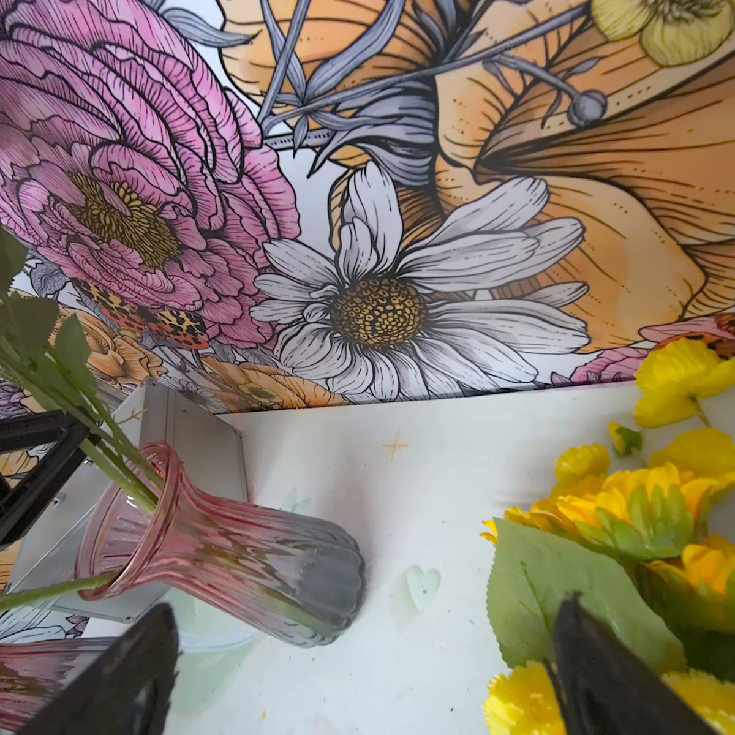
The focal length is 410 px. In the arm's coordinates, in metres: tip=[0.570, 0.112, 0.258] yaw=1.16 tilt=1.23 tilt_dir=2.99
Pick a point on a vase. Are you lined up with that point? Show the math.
Vase: at (273, 565)
Going straight down, the gripper lands at: (607, 697)
Offset right in the picture ≈ -0.192 m
Offset up in the picture ≈ 0.079 m
Picture right, in the arm's axes = (cos(yaw), sin(yaw)) = (cos(1.16), sin(1.16)) = (0.399, 0.917)
Picture up, in the arm's axes = (-sin(yaw), cos(yaw)) = (-0.917, 0.399)
Move = offset right · picture right + offset up · picture up = -0.192 · (0.399, 0.917) + 0.079 · (-0.917, 0.399) = (-0.149, -0.145) m
New position = tip + move = (0.570, 0.112) + (-0.149, -0.145) = (0.421, -0.033) m
Distance to move = √((-0.149)² + (-0.145)²) = 0.208 m
Lined up (within 0.02 m)? 0.208 ≥ 0.02, so no
